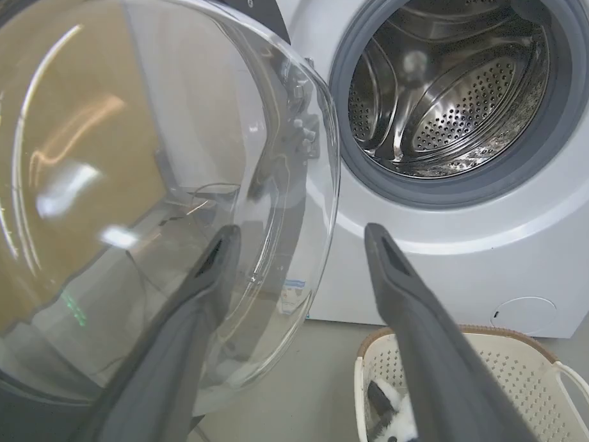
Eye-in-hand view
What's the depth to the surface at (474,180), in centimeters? 48.7 centimeters.
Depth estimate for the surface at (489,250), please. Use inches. 20.1 inches.
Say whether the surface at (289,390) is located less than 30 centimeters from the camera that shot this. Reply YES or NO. NO.
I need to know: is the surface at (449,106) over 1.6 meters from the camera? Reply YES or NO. NO.
